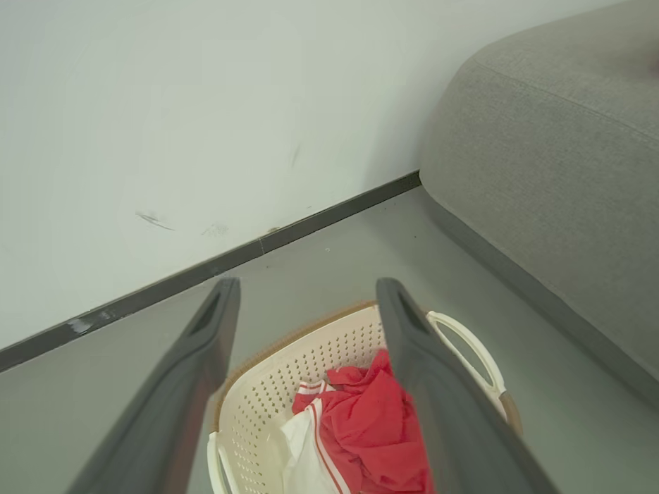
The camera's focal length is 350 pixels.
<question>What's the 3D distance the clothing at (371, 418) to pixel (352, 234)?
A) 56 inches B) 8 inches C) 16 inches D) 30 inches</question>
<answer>C) 16 inches</answer>
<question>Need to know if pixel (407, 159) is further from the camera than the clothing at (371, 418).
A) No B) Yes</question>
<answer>B) Yes</answer>
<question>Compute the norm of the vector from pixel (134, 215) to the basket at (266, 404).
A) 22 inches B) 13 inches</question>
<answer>B) 13 inches</answer>
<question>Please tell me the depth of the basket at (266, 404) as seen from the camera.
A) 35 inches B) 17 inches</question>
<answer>B) 17 inches</answer>
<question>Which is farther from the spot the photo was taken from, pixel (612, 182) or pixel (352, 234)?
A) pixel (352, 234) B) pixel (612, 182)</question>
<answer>A) pixel (352, 234)</answer>
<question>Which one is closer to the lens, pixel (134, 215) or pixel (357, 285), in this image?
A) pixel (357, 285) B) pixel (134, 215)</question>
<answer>B) pixel (134, 215)</answer>
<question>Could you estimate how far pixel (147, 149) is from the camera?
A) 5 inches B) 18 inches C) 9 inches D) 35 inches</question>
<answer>B) 18 inches</answer>
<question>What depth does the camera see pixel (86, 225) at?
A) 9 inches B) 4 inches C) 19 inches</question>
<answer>C) 19 inches</answer>
